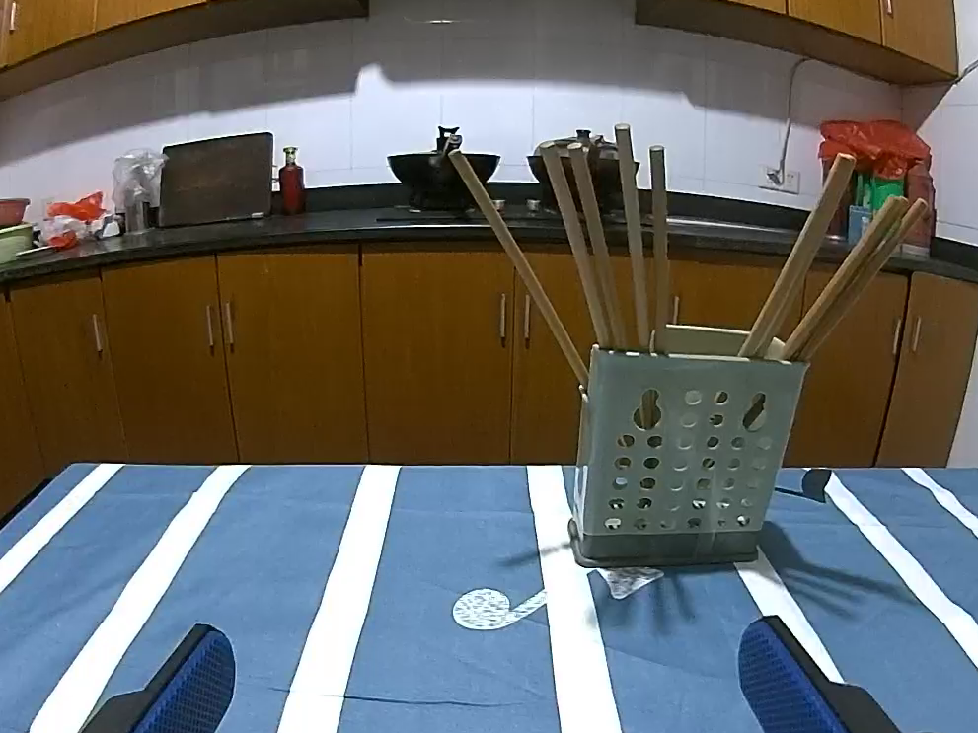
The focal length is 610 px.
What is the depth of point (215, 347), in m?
1.517
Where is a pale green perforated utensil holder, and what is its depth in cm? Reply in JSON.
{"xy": [684, 436], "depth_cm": 35.8}
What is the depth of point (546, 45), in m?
1.715
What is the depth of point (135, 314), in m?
1.464
